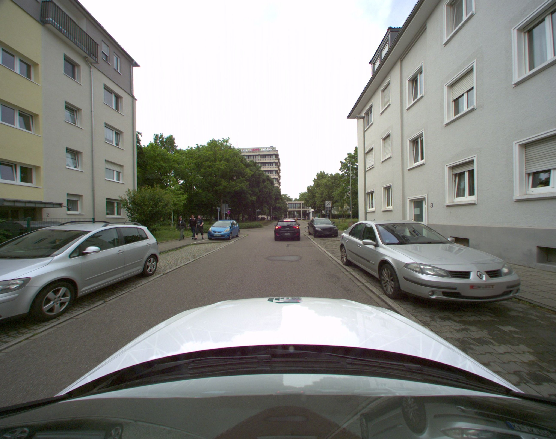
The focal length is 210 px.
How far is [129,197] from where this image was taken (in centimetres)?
1751

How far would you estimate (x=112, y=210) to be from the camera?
1653cm

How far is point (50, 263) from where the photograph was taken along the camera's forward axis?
3589mm

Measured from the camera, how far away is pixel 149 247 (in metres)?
6.17

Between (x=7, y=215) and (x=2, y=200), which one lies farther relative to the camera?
(x=7, y=215)

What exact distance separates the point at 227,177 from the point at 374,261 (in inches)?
1266

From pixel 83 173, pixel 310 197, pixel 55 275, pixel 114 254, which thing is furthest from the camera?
pixel 310 197

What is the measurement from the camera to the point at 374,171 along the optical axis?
1451 centimetres

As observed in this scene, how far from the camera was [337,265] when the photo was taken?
6.63 meters

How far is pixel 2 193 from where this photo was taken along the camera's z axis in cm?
961

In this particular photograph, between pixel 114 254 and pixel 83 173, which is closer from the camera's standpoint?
pixel 114 254

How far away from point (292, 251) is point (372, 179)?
9126 millimetres

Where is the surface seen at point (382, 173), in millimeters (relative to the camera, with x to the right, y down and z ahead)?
(6447, -2857, 13366)

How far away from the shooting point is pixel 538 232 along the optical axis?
5125 millimetres

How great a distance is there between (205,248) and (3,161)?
33.5 ft

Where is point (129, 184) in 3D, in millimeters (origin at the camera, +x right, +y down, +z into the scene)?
(-12831, -2848, 17497)

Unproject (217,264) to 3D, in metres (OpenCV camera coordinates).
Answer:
(-2.26, 1.59, 7.29)

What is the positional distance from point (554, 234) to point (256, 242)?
39.1 ft

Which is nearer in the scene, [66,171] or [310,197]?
[66,171]

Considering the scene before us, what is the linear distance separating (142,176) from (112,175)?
14.5 metres

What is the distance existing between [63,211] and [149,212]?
169 inches

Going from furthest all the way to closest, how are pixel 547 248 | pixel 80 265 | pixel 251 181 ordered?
pixel 251 181 → pixel 547 248 → pixel 80 265

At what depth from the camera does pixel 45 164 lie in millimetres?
11369
